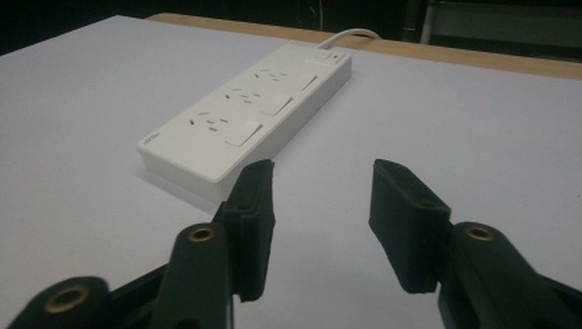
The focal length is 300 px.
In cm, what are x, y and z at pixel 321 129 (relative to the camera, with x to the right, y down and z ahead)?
(2.8, -3.1, 26.6)

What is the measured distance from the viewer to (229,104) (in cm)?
25.7

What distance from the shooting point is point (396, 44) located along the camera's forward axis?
17.46 inches

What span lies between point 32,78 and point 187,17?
309 mm

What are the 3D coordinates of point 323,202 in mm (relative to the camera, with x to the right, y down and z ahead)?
(22, 26, 203)

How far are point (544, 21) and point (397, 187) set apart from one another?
5.735ft

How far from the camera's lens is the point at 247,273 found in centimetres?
7.4

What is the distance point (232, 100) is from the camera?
0.26m

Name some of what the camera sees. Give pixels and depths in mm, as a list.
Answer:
- power strip (247, 117): 242 mm

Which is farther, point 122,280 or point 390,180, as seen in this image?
point 122,280

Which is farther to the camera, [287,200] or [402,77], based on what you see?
[402,77]

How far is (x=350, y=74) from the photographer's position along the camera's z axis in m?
0.33

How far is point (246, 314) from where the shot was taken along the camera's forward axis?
151 millimetres

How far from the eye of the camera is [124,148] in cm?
26.4

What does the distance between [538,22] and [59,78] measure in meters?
1.77

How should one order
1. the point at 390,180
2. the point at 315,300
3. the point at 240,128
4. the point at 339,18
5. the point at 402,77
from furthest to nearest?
the point at 339,18 → the point at 402,77 → the point at 240,128 → the point at 315,300 → the point at 390,180

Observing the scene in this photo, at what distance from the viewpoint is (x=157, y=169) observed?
227mm

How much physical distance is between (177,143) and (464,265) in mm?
206
